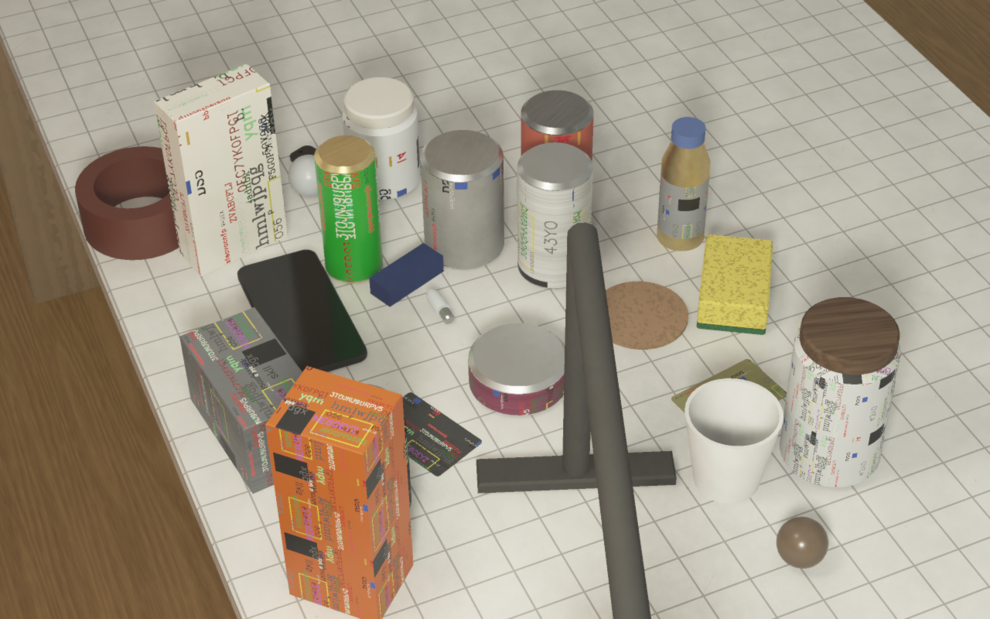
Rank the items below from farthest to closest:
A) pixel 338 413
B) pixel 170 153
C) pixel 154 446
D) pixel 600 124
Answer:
pixel 154 446 → pixel 600 124 → pixel 170 153 → pixel 338 413

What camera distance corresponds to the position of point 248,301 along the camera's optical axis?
160.4 cm

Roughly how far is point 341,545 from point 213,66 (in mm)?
750

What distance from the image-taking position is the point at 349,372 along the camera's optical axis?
153.9 centimetres

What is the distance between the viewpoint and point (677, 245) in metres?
1.648

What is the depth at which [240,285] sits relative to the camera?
1620mm

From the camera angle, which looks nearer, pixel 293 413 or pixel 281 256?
pixel 293 413

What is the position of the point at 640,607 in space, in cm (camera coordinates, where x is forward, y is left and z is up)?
(101.5, -8.3, -17.0)

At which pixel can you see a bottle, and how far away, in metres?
[684, 186], 1.600 metres

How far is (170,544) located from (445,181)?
0.913 meters

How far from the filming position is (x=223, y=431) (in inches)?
56.97

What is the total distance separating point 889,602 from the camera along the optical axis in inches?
53.16

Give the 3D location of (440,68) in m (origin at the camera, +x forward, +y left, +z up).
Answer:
(1.871, 0.057, 0.253)

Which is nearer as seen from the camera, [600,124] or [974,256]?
[974,256]

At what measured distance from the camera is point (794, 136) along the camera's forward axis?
5.834ft

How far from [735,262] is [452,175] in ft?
0.866

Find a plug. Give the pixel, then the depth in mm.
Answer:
(440, 306), 1580 mm

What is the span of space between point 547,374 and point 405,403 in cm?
12.5

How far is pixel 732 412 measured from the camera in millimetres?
1436
